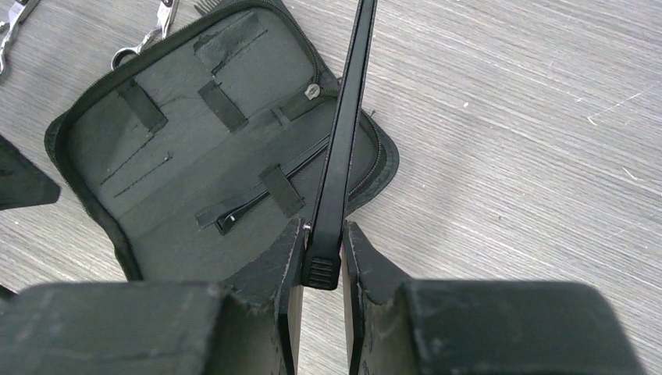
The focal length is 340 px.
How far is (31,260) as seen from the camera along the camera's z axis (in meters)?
0.269

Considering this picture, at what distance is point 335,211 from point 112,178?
226 mm

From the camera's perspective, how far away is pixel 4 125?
0.935ft

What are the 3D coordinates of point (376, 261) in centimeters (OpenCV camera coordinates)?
(1.2, 2.0, 9.5)

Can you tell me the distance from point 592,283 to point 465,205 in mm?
105

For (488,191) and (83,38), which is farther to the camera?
(83,38)

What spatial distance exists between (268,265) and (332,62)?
0.727 feet

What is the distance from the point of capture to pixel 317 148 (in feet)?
0.840

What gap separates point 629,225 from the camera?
0.246 meters

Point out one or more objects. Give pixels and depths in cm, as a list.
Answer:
- open pouch (101, 148): 27.1 cm
- thin black hair clip (347, 133): 13.2 cm

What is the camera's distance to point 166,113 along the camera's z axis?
0.266 m

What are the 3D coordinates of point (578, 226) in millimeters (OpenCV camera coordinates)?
(182, 28, 248)

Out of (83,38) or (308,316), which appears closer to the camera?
(308,316)

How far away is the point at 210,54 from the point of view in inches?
10.53

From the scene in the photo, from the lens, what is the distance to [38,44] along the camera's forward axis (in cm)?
29.3

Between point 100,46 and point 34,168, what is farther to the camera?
point 100,46

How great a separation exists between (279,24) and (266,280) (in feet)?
0.823

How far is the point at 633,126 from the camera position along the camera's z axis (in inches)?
10.02
